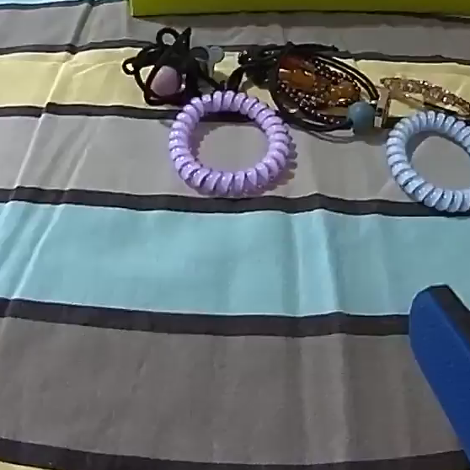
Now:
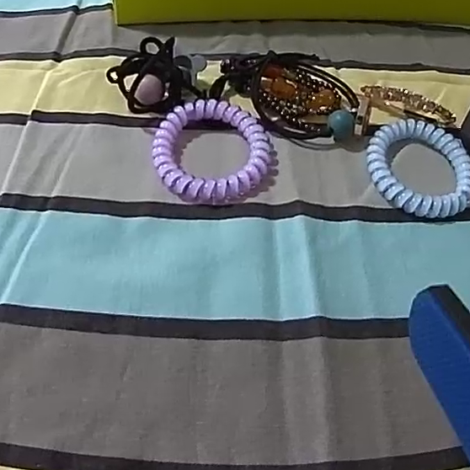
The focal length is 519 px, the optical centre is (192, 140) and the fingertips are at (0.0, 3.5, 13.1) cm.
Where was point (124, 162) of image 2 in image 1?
[141, 154]
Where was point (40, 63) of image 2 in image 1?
[56, 55]
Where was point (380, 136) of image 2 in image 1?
[400, 128]
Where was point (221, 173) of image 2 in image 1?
[239, 165]
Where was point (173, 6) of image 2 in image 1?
out of view
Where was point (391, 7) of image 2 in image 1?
out of view
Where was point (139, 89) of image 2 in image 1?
[155, 81]
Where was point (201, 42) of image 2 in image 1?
[218, 33]
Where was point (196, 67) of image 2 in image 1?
[213, 59]
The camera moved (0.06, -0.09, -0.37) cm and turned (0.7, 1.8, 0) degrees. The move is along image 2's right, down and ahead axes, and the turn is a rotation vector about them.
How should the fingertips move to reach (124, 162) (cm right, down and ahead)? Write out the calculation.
Match in image 1: (141, 154)
Lens distortion: small
Corrected for the turn = (141, 154) rotated by (-0.7, -1.8, 0) degrees = (124, 160)
Disparity in y = 160 - 162 = -2 px, too small to triangulate
Depth ≈ 22.6 cm
Right of the camera = (x - centre x) · depth / focal length = (124 - 192) · 22.6 / 519 = -3.0 cm
Down from the camera = (y - centre y) · depth / focal length = (162 - 140) · 22.6 / 519 = 1.0 cm
Offset = (right, down, depth) - fingertips = (-3.0, 1.0, 22.6) - (0.0, 3.5, 13.1) = (-3.0, -2.5, 9.5) cm
Between the fingers? no
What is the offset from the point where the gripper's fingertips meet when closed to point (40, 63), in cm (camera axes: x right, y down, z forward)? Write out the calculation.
Match in image 1: (56, 55)
Lens distortion: small
Corrected for the turn = (56, 55) rotated by (-0.7, -1.8, 0) degrees = (39, 61)
Disparity in y = 61 - 63 = -2 px, too small to triangulate
Depth ≈ 27.9 cm
Right of the camera ≈ -8.5 cm
Down from the camera ≈ -4.3 cm
Offset = (right, down, depth) - fingertips = (-8.5, -4.3, 27.9) - (0.0, 3.5, 13.1) = (-8.5, -7.8, 14.8) cm
Between the fingers? no
